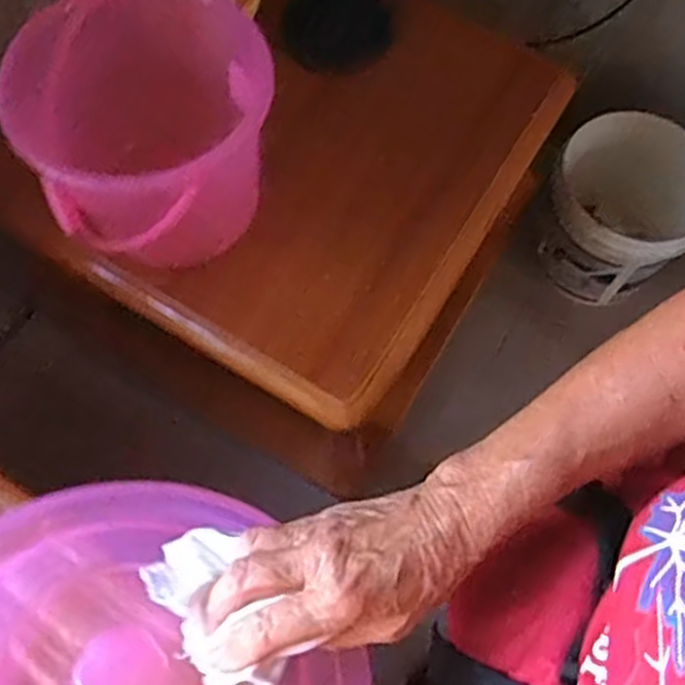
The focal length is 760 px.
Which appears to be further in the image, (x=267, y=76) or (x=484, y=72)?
(x=484, y=72)

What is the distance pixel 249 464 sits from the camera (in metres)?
1.279

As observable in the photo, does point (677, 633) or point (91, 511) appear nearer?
point (677, 633)

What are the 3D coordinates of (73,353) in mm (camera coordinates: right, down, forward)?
(-410, 16, 1177)

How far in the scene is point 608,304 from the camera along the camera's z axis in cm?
134.7

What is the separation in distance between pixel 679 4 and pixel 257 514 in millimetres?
1048

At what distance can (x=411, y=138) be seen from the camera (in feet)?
3.655

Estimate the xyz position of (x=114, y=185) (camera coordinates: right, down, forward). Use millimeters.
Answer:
(-202, -140, 677)

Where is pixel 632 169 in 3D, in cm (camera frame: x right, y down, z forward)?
(51.3, -30.7, 131.6)

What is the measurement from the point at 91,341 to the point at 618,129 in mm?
927

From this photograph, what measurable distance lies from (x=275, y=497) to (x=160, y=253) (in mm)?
594

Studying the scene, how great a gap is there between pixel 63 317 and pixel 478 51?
71.7 cm

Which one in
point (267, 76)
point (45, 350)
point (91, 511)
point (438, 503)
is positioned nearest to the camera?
point (438, 503)

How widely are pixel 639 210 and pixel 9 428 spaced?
114.2cm

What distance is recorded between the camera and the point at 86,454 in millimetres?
1239

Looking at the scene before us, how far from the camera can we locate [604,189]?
1.357m

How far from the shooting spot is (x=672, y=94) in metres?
1.309

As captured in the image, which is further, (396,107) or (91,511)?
(396,107)

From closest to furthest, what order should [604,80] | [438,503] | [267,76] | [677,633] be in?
1. [677,633]
2. [438,503]
3. [267,76]
4. [604,80]

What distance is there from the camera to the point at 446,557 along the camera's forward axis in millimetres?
369

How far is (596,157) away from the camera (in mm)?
1310

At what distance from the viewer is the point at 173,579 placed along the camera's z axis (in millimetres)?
407

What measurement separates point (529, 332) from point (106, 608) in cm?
112.2
